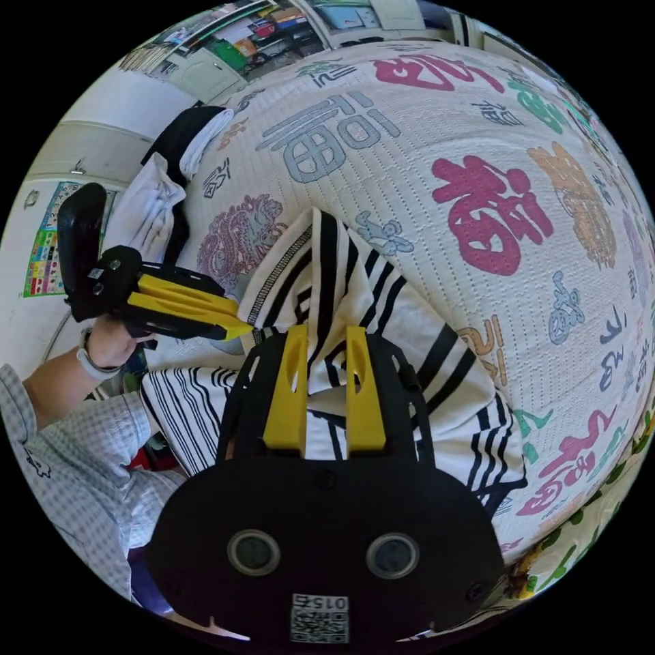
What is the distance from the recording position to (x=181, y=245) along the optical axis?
243 millimetres

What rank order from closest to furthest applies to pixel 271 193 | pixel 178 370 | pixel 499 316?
1. pixel 499 316
2. pixel 271 193
3. pixel 178 370

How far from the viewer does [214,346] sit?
0.830ft

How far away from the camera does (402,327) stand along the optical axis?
16.5 cm

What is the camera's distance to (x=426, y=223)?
151mm

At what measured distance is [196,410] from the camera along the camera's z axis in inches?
12.35

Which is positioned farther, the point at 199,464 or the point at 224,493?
the point at 199,464

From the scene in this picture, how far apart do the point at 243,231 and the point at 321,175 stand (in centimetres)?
11.9

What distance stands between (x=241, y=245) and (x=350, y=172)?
156 millimetres

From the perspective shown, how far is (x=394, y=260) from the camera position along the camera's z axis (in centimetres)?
16.8

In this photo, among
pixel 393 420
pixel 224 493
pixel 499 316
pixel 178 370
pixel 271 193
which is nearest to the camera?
pixel 224 493

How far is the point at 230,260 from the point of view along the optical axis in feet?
0.727

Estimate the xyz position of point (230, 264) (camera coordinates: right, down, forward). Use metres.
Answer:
(-0.131, -0.093, 0.222)

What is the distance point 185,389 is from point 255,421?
1.194 ft

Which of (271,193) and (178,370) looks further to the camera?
(178,370)

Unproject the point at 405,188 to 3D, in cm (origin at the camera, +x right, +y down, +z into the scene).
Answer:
(7.6, -14.7, 15.1)

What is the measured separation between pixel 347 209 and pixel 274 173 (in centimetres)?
12.1

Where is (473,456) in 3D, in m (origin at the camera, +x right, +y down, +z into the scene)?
(0.162, 0.137, 0.152)

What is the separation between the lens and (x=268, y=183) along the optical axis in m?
0.194

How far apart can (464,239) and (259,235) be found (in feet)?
0.731

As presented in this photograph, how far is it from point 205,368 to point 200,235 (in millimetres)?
212

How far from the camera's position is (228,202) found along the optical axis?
215 millimetres
